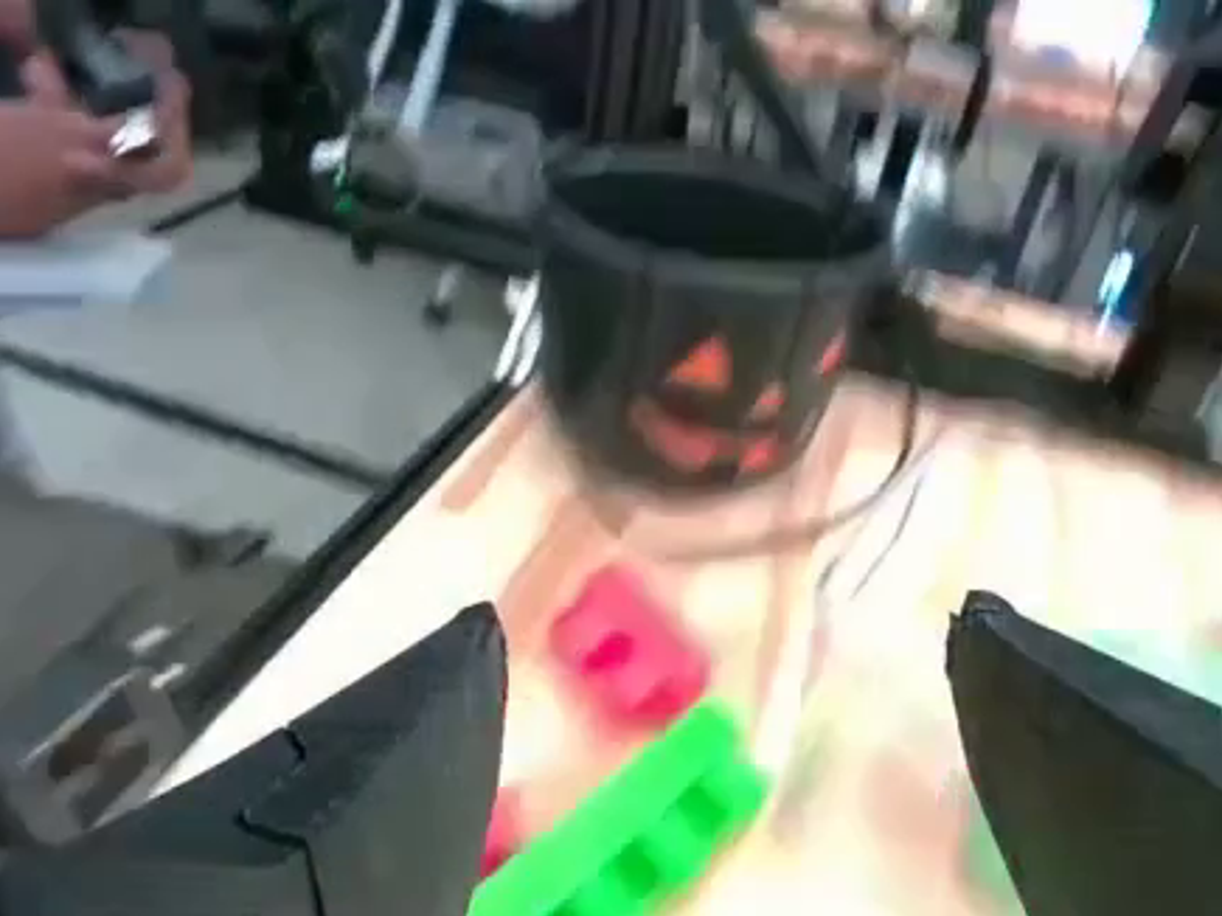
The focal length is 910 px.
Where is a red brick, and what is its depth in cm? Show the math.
Location: (625, 644)
Edge pixels: (576, 693), (674, 613)
Apparent size = √((674 − 576)² + (693 − 613)²) = 127 px
Physical size ≈ 4.9 cm
Depth = focal length × physical size ÷ apparent size = 910 × 4.9 ÷ 127 = 35.1 cm
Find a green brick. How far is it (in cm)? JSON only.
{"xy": [611, 841], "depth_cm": 28.0}
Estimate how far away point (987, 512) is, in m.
0.491
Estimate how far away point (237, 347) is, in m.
2.078
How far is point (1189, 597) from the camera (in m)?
0.456
